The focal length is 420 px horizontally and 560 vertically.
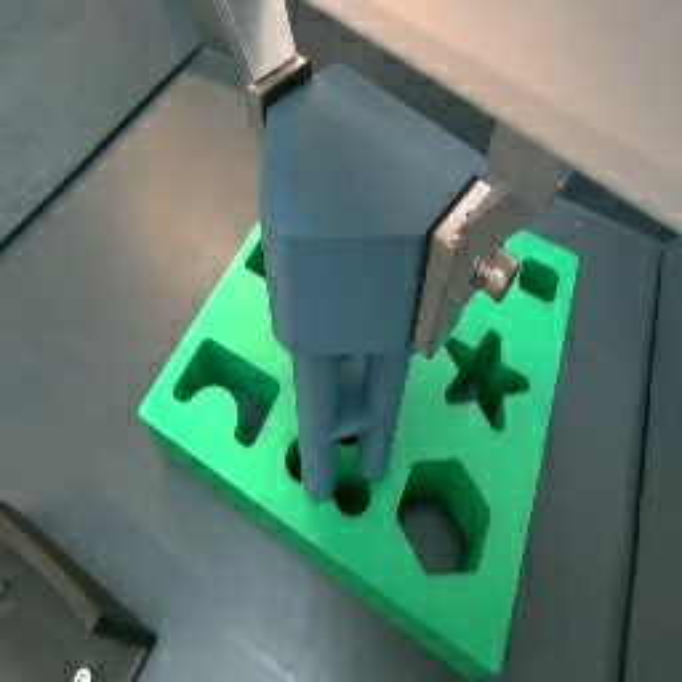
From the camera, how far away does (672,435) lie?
0.946 ft

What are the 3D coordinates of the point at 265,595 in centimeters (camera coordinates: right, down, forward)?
(-4.3, 12.1, 26.3)

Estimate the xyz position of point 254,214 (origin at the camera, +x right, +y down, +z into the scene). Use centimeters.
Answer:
(-7.6, -9.2, 40.2)

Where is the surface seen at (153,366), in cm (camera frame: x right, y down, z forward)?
(-14.4, 1.5, 33.2)

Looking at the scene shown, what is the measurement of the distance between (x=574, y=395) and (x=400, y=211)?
0.877ft

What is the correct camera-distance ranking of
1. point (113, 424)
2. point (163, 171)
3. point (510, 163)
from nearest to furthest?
point (510, 163)
point (113, 424)
point (163, 171)

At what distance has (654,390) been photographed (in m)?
0.316

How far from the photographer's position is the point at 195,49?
20.41 inches

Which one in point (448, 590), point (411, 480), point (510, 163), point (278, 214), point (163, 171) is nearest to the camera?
point (510, 163)

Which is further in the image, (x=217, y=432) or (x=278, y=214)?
(x=217, y=432)

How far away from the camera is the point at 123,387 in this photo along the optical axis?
0.323m

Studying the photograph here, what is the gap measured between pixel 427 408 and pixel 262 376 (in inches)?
4.29

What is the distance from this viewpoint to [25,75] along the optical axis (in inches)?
15.38

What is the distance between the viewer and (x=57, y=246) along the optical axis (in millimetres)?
384

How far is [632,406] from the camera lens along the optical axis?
1.050 feet

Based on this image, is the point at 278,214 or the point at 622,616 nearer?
the point at 278,214

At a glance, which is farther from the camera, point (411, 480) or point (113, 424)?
point (113, 424)

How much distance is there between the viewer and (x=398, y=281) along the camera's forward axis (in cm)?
13.0

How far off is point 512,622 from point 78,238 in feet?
1.401

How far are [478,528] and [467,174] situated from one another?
178mm

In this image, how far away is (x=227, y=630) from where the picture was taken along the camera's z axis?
255 mm

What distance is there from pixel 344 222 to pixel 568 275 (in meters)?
0.253

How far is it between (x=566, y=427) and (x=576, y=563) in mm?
75
